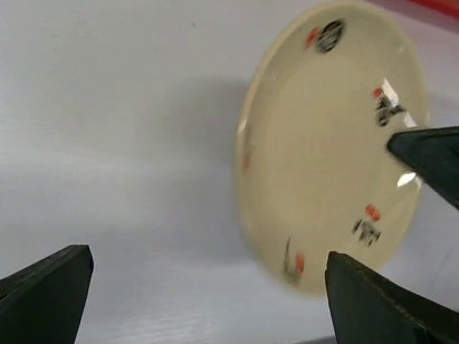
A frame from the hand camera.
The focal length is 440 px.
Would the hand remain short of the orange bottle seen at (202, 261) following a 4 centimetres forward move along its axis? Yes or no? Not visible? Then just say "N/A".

N/A

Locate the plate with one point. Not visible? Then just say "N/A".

(324, 150)

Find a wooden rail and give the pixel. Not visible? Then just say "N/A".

N/A

